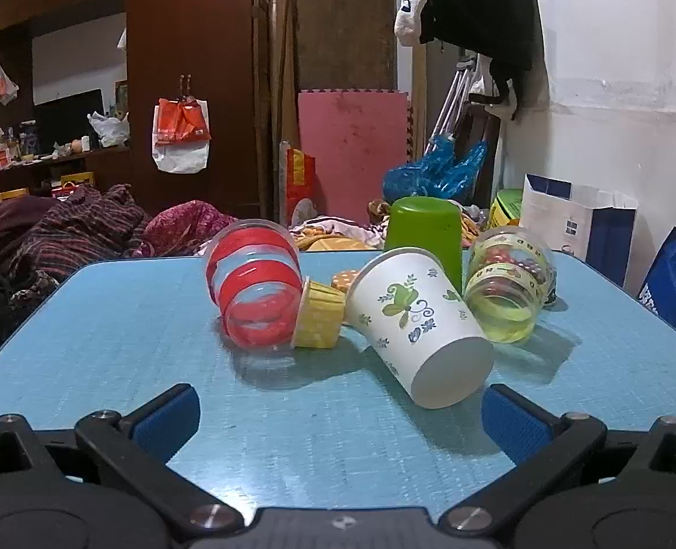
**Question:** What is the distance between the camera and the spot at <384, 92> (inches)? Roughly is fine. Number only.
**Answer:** 106

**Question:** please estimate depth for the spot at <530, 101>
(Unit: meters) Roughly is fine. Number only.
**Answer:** 1.28

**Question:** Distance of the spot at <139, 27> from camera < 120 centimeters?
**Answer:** no

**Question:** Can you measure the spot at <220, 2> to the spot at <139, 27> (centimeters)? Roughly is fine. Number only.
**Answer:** 50

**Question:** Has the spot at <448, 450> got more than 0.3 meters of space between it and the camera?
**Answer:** no

